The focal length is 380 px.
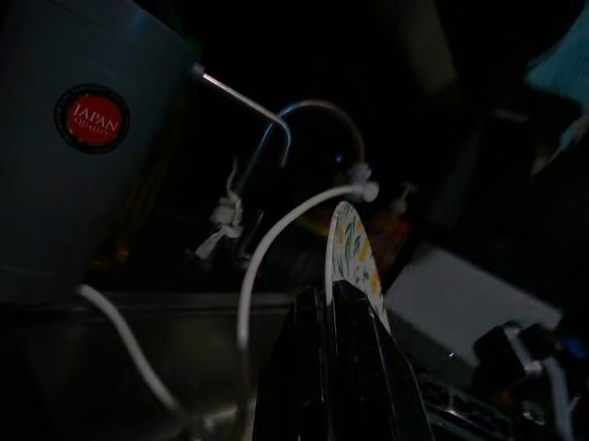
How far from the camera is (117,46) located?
0.26m

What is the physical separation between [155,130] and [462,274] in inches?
30.54

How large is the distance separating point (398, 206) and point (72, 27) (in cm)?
65.4

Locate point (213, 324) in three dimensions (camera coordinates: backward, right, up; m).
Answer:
(-0.518, -0.124, -0.151)

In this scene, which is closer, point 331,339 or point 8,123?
point 331,339

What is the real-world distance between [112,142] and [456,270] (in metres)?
0.80

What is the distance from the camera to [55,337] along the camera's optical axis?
335 millimetres

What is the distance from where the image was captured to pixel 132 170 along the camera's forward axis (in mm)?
309

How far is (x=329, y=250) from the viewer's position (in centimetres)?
13.1

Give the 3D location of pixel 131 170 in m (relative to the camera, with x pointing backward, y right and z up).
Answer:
(-0.308, -0.142, 0.039)

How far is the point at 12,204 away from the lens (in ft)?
0.86

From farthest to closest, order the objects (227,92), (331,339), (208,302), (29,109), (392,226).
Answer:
(392,226), (208,302), (227,92), (29,109), (331,339)

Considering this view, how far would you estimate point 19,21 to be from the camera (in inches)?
9.60

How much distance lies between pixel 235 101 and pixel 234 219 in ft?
0.68

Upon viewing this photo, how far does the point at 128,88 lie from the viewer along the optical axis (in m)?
0.27

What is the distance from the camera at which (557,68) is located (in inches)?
14.70

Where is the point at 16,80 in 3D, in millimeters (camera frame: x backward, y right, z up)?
(-245, -190, 90)

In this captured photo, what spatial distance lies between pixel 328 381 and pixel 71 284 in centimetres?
32.6

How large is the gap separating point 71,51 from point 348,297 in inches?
10.24

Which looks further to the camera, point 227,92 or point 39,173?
point 227,92

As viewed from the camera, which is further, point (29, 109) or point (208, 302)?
point (208, 302)

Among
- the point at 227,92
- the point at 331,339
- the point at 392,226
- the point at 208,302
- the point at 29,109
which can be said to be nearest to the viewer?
the point at 331,339

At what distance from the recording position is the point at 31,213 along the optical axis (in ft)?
0.88
